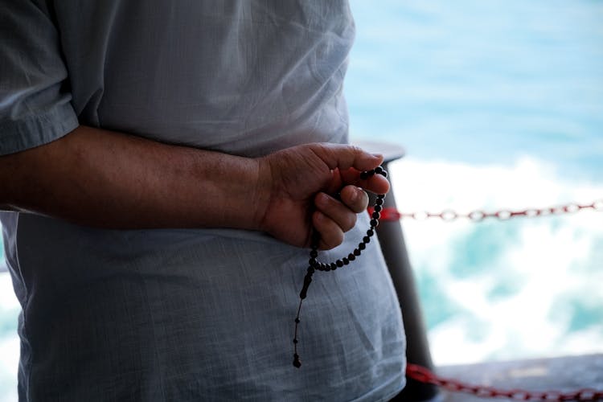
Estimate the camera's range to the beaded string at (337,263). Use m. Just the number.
0.990
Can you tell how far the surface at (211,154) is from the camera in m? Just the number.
0.927
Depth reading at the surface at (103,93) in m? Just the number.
0.891
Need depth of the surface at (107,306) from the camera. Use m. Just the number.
0.921
